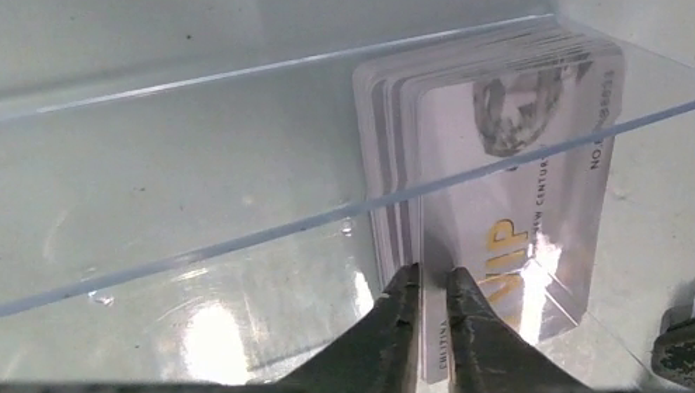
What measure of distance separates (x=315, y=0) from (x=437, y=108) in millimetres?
37

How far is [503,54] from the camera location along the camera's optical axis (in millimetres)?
132

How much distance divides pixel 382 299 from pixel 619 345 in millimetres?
171

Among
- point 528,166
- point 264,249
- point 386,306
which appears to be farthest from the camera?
point 264,249

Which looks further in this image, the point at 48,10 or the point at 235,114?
the point at 235,114

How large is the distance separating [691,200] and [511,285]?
0.11 m

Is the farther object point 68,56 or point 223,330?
point 223,330

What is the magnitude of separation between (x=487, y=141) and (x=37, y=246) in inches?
3.91

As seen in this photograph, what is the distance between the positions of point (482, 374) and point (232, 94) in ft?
0.28

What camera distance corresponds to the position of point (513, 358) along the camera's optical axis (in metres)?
0.09

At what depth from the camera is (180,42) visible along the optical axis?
0.13 metres

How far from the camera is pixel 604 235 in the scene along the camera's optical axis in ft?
0.67

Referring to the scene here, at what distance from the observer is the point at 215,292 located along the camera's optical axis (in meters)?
0.16

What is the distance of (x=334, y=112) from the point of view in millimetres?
147

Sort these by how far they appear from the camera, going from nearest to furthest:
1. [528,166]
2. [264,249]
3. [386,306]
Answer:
[386,306], [528,166], [264,249]

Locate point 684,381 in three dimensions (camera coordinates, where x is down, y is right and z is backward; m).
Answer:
(0.046, 0.084, -0.139)

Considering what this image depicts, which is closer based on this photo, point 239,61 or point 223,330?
point 239,61

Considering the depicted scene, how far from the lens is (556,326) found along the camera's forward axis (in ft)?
0.56

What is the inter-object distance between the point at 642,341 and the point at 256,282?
7.11 inches

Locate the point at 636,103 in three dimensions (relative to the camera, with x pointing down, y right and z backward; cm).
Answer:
(-2.9, 9.1, -17.9)

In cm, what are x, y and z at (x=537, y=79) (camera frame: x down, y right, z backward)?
(-2.5, 4.0, -12.5)

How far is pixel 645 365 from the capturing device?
0.855 ft

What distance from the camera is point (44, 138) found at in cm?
13.0
